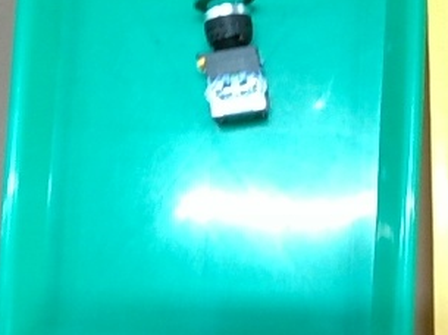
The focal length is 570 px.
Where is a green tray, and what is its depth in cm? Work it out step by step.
Pixel: (163, 229)
Endpoints: (10, 124), (419, 146)
Size in pixels = sqrt((419 - 10)^2 + (146 - 124)^2) = 410 px
Physical size ≈ 24.7 cm
Depth = focal length * physical size / size in pixels = 570 * 24.7 / 410 = 34.3 cm
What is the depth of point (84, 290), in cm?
36.8
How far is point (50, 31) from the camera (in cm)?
36.6
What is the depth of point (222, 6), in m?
0.34
